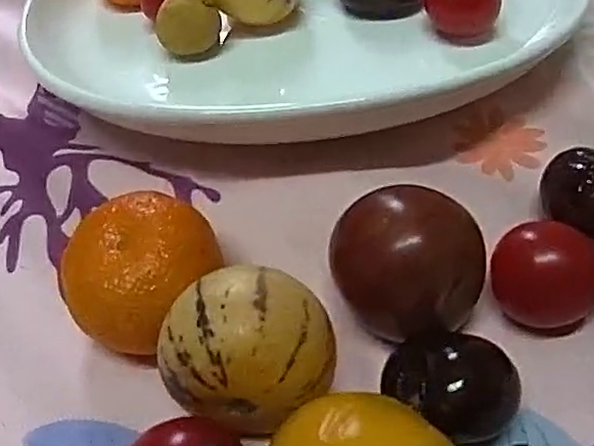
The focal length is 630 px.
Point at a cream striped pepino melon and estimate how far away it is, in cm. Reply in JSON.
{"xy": [246, 348], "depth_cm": 12.8}
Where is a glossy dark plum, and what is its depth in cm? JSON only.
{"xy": [451, 387], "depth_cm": 13.5}
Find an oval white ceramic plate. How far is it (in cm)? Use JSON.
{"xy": [323, 82], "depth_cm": 22.9}
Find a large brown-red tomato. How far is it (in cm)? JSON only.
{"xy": [407, 261], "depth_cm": 14.9}
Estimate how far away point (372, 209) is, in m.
0.154
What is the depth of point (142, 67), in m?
0.240
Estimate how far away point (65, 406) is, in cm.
16.1
